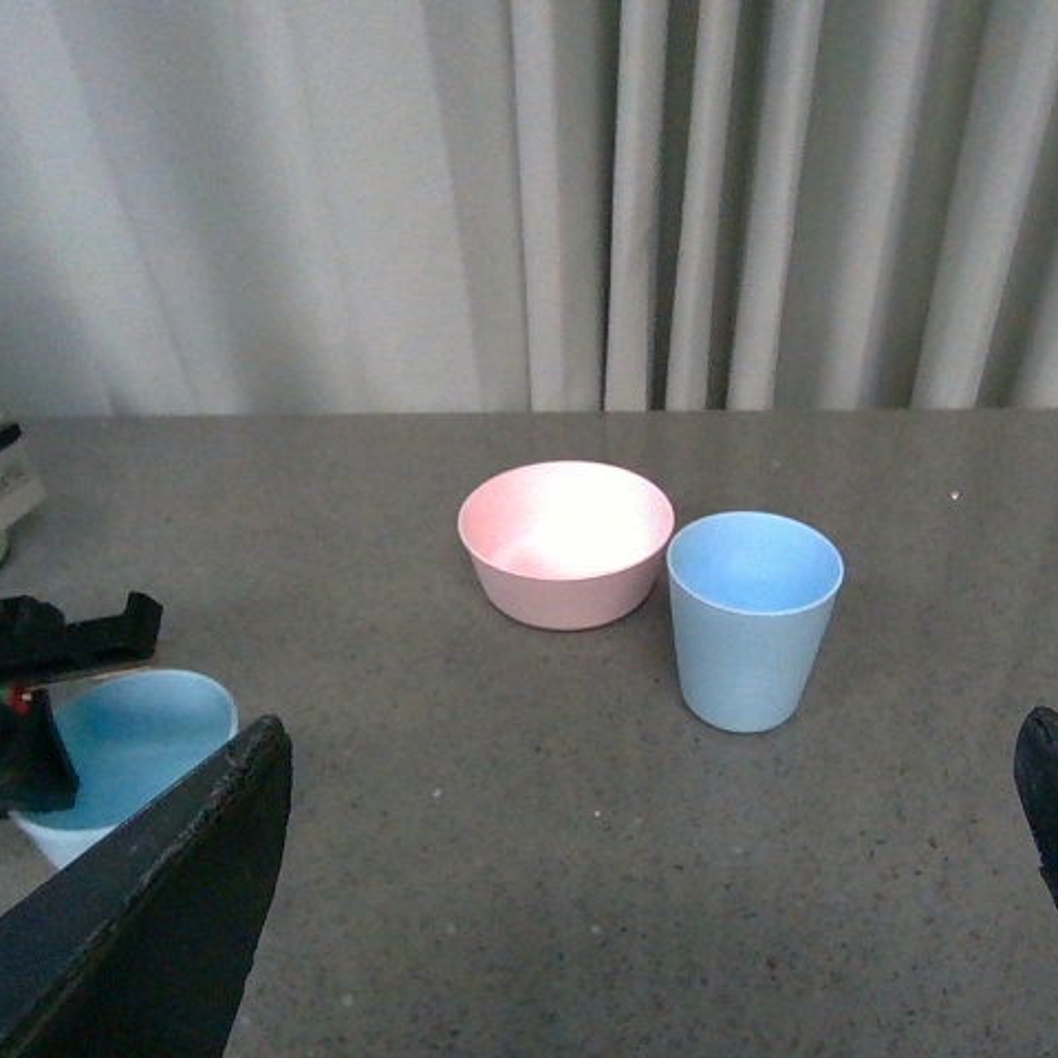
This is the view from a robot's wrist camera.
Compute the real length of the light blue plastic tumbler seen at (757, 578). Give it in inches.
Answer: 4.1 inches
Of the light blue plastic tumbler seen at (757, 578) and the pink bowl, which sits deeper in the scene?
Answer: the pink bowl
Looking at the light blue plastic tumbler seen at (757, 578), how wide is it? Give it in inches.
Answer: 2.7 inches
